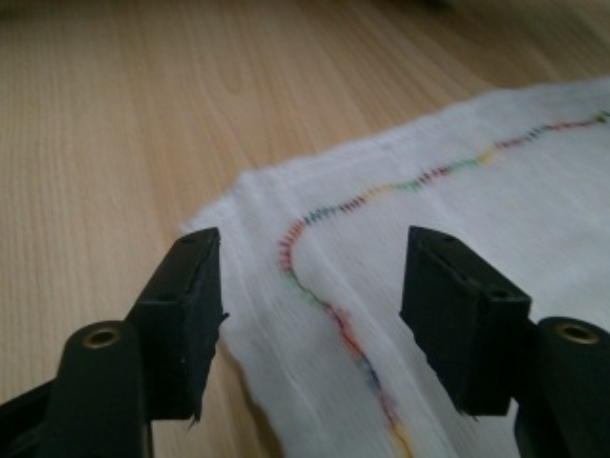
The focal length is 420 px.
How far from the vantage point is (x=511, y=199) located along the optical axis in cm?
16.4

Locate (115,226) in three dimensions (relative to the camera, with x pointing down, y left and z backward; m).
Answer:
(-0.001, 0.066, -0.141)

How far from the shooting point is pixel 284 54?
19.2 cm

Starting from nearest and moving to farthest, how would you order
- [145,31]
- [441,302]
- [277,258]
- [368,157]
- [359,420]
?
[441,302], [359,420], [277,258], [368,157], [145,31]

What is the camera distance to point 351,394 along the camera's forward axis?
123 mm

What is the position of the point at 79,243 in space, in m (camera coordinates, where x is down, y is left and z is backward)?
(0.005, 0.077, -0.136)

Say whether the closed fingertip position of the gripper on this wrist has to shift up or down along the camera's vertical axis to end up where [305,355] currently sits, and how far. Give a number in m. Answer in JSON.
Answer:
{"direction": "down", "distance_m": 0.032}

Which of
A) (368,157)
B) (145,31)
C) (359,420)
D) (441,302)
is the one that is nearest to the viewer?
(441,302)

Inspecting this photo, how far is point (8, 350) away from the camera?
0.117 metres

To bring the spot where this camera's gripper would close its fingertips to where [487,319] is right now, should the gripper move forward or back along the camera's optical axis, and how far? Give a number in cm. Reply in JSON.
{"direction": "back", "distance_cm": 4.2}

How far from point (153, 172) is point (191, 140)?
21mm

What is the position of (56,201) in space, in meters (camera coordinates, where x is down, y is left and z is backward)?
(-0.010, 0.089, -0.143)

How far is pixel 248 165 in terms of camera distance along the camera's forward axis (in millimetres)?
159

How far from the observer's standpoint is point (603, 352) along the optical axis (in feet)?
0.206

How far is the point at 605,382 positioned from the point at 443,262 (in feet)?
0.104

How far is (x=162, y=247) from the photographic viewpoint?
13.9 cm

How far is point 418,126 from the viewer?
178mm

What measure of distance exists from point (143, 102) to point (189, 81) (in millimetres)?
22

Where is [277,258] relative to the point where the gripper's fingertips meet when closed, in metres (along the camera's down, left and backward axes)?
(0.004, 0.011, -0.029)

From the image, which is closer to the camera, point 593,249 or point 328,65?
point 593,249

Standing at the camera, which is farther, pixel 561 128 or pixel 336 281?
pixel 561 128

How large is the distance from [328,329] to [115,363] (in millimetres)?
83

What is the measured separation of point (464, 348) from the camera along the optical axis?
0.247ft

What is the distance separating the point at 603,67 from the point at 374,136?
12.8 centimetres

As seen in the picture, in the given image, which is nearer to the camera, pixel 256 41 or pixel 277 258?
pixel 277 258

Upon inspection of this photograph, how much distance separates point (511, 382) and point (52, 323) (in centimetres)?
12.4

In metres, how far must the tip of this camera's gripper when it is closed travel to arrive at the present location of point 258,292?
0.032
